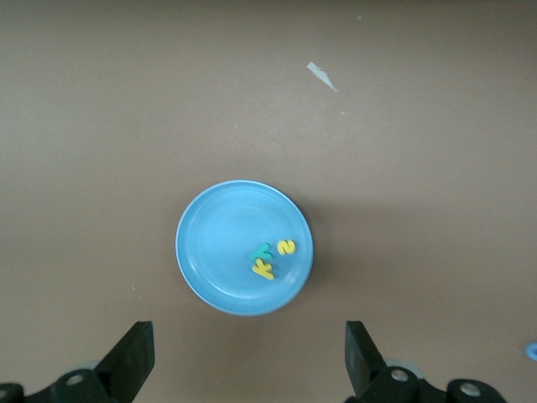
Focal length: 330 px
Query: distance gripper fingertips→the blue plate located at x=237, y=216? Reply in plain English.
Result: Around 31.7 centimetres, I'd say.
